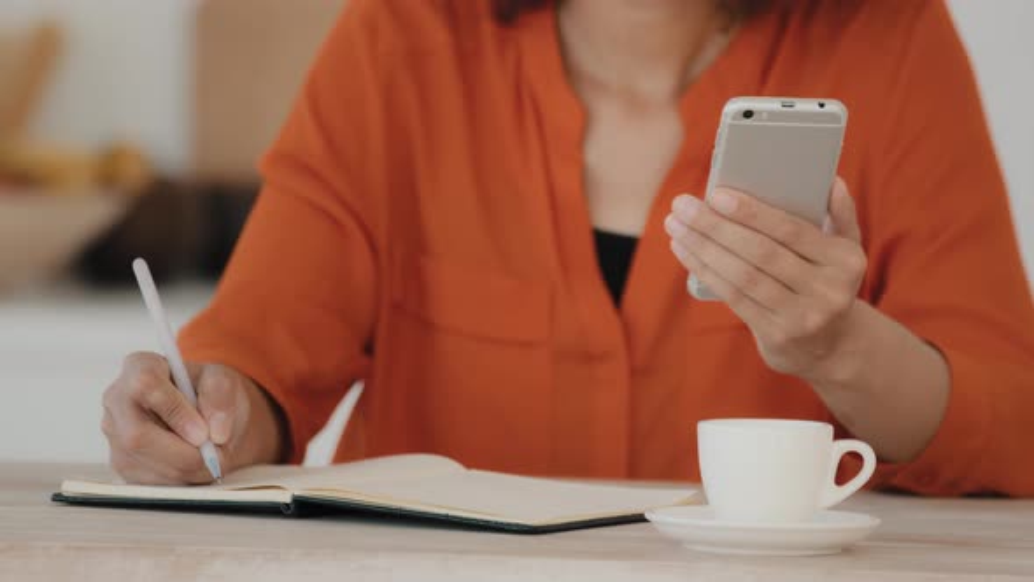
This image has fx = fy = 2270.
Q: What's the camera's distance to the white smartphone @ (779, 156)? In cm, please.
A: approximately 133.6 centimeters
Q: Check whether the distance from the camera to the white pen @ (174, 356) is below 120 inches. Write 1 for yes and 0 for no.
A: 1
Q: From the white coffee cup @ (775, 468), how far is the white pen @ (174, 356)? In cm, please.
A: approximately 41.8 centimeters
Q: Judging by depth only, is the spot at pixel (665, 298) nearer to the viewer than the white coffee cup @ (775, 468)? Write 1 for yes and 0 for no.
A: 0
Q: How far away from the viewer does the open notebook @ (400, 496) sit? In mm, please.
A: approximately 1246 millimeters
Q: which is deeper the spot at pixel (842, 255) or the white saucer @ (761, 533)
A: the spot at pixel (842, 255)
